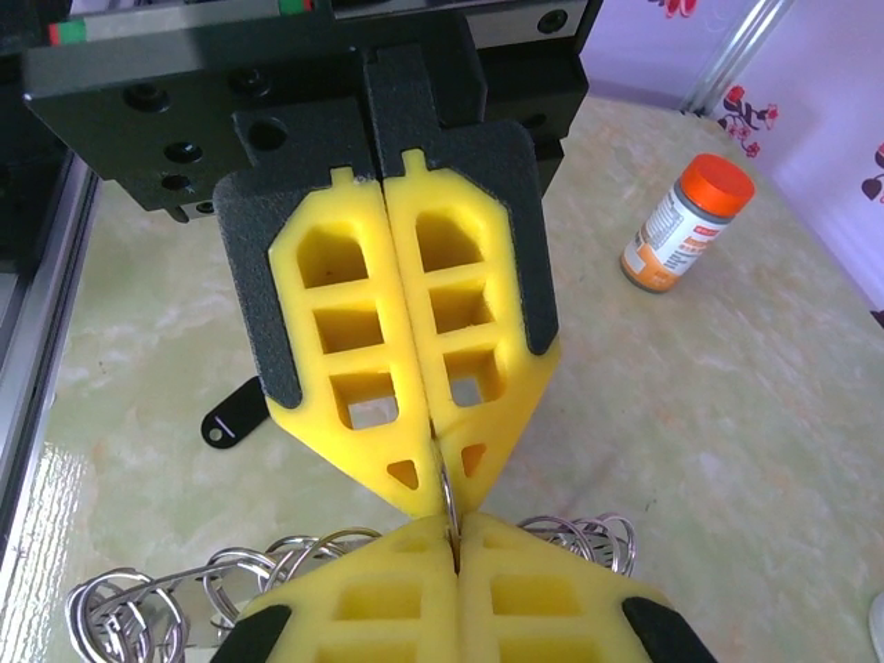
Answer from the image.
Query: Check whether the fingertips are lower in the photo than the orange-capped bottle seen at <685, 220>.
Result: Yes.
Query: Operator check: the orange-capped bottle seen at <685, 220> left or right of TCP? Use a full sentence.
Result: To bring the tool in line with the orange-capped bottle seen at <685, 220>, nudge it right.
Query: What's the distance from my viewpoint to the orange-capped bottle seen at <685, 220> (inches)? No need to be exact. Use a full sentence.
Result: Relative to the camera, the orange-capped bottle seen at <685, 220> sits at a depth of 16 inches.
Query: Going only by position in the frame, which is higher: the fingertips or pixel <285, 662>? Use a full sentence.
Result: In the frame, the fingertips appear higher than pixel <285, 662>.
